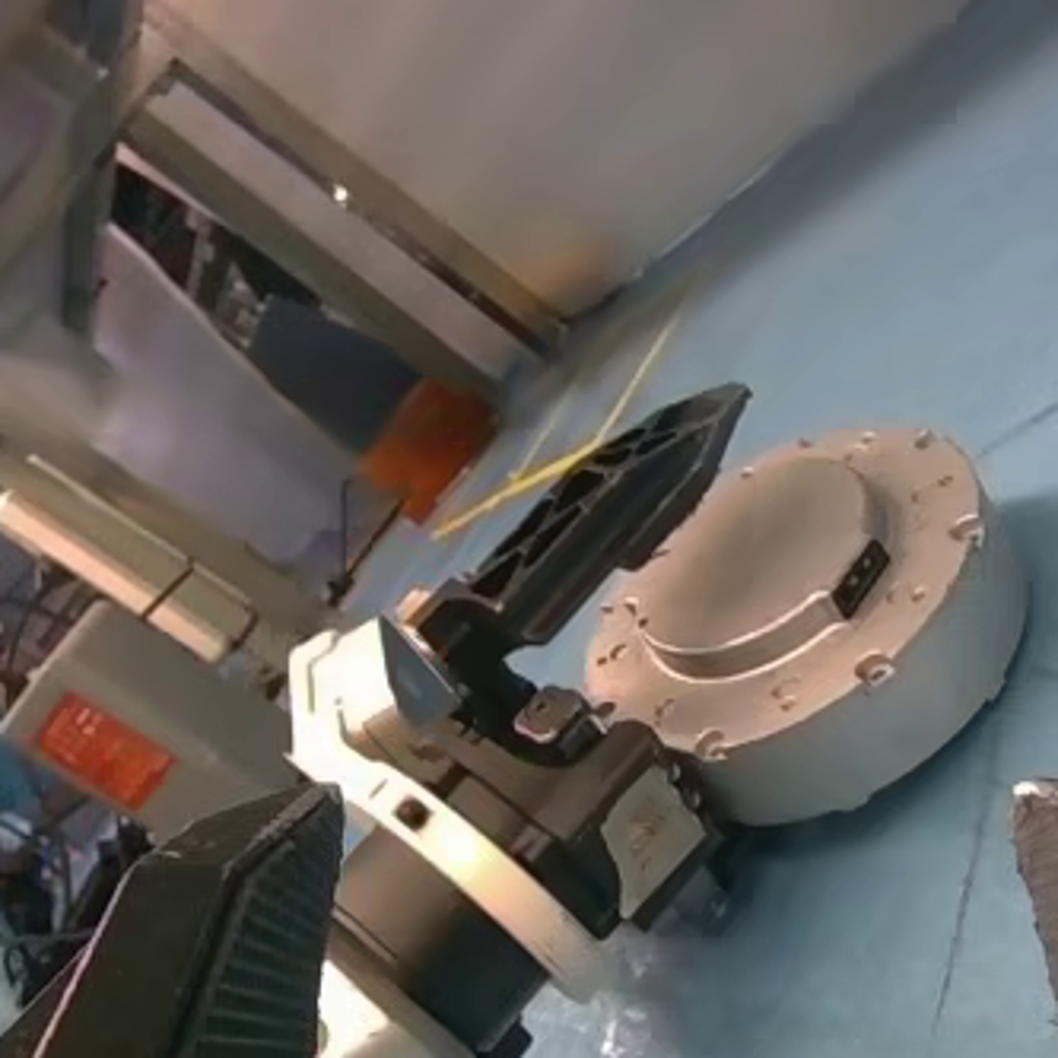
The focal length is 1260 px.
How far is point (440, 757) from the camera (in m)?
0.26
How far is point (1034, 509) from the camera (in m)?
0.29
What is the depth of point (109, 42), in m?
0.80
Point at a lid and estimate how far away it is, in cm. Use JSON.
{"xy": [770, 541], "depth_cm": 26.9}
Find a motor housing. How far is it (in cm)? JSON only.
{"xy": [888, 684], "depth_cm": 23.3}
